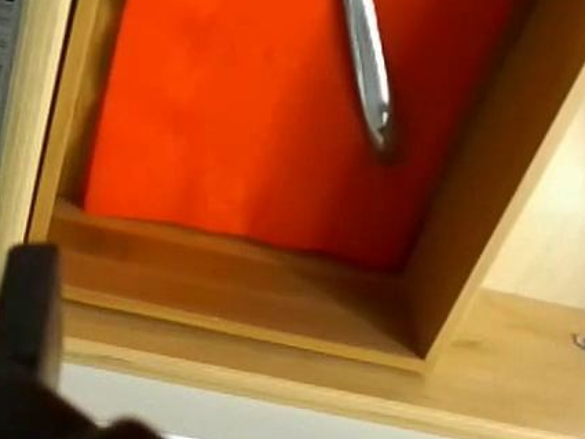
[request] Distance from the spot at pixel [193, 80] to the spot at pixel [571, 372]? Answer in cm. Digits only.
[reply] 18.8
[request] Which has the lower depth value, the spot at pixel [193, 80] or the spot at pixel [571, 372]?
[reply] spot at pixel [193, 80]
[request] I'd like to know the distance between the spot at pixel [90, 352] and the spot at pixel [339, 343]. Answer in cm. Digits only.
[reply] 9.1
[request] The spot at pixel [339, 343] is how far from the camera? Answer in cm. Digits only.
[reply] 37.2
[request] Along the viewing direction, how far away is the spot at pixel [408, 194]? Answer in cm. Digits only.
[reply] 39.2
[request] Depth to the spot at pixel [90, 352], please. Answer in cm. Digits only.
[reply] 34.1
[request] distance from camera to the spot at pixel [549, 69]? Answer in cm. Digits only.
[reply] 32.9
[request] From this vantage point, how far off is the spot at pixel [584, 43]? Answer in cm. Digits only.
[reply] 31.3
